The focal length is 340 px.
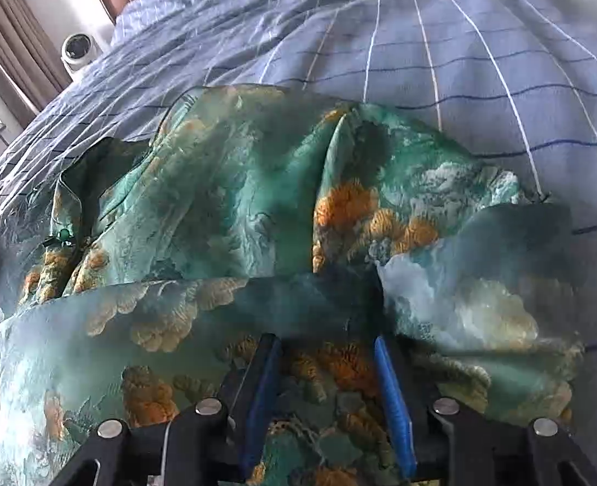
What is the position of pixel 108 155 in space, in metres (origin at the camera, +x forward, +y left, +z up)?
(0.268, 0.176, 0.080)

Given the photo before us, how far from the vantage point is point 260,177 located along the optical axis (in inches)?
5.55

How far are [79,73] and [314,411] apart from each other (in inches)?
86.46

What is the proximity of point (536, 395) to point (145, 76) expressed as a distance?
58.1 cm

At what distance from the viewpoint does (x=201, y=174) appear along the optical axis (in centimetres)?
15.8

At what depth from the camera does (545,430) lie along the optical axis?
5.3 cm

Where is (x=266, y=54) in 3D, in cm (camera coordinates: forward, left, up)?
(32.1, 3.8, 20.1)

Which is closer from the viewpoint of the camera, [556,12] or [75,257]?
[75,257]

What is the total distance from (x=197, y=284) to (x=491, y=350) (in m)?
0.099

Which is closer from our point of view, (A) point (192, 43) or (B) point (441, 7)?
(B) point (441, 7)

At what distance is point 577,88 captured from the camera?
0.478 feet

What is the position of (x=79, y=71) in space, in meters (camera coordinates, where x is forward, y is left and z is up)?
(1.490, 1.315, 1.009)

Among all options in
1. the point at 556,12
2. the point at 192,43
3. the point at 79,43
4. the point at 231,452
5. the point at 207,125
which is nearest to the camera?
the point at 231,452

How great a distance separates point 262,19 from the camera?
1.470ft

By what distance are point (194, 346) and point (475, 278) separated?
0.297ft

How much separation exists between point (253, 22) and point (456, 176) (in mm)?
494

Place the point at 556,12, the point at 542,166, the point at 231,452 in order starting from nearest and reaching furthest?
the point at 231,452
the point at 542,166
the point at 556,12

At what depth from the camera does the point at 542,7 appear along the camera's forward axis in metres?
0.242

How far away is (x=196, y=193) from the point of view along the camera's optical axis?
0.502ft

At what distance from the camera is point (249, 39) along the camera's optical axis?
0.391m

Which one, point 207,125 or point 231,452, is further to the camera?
point 207,125

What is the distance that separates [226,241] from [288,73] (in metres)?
0.194

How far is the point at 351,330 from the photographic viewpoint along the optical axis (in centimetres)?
10.8
